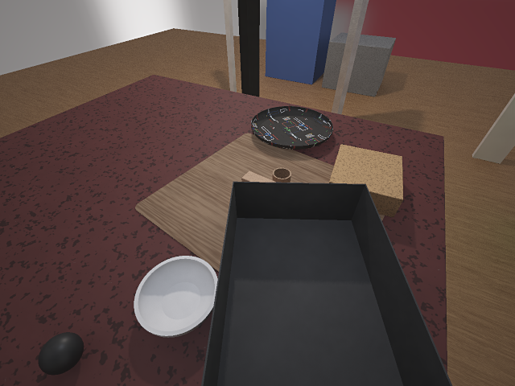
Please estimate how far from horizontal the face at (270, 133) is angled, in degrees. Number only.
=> 0
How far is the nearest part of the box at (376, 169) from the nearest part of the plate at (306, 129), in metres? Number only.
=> 0.055
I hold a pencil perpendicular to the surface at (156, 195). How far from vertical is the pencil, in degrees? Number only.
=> 3
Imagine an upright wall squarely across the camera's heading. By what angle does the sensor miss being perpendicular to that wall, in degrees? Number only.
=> 47
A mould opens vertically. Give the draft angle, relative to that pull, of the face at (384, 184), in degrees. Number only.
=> 90
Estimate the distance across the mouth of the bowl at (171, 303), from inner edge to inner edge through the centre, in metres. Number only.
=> 0.094
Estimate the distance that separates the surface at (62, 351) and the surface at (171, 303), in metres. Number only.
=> 0.116
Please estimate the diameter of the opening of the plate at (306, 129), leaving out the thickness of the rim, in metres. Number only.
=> 0.207
